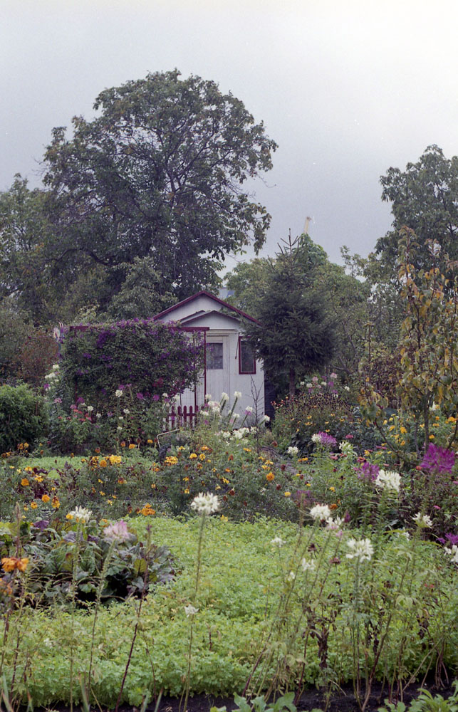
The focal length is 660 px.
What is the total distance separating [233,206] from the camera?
977 inches

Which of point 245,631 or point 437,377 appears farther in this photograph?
point 437,377

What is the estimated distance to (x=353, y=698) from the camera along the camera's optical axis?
272cm

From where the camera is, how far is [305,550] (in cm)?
240

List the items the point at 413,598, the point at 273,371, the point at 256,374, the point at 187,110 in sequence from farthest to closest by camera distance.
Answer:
the point at 187,110 → the point at 256,374 → the point at 273,371 → the point at 413,598

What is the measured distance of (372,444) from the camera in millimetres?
8836

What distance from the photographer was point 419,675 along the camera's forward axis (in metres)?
2.95

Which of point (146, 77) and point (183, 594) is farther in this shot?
point (146, 77)

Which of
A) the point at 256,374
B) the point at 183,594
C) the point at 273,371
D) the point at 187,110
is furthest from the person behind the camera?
the point at 187,110

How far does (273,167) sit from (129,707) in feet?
80.5

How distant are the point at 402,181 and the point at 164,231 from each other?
9329 mm

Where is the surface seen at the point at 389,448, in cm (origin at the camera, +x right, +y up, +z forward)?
(165, -95, 673)

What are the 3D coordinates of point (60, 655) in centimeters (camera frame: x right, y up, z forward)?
(-71, -126, 277)

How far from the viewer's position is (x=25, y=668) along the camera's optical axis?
2.29 meters

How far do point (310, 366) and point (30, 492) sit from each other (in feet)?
28.0

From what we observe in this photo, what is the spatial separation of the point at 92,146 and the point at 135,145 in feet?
5.57

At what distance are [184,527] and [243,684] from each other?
235 cm

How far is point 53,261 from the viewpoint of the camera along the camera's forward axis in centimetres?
2444

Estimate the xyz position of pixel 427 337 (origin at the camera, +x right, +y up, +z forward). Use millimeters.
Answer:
(1701, 156, 5637)

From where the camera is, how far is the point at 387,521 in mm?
4824

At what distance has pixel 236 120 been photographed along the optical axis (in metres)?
24.5

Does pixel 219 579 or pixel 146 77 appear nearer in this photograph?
pixel 219 579

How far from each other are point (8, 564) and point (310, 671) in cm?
149
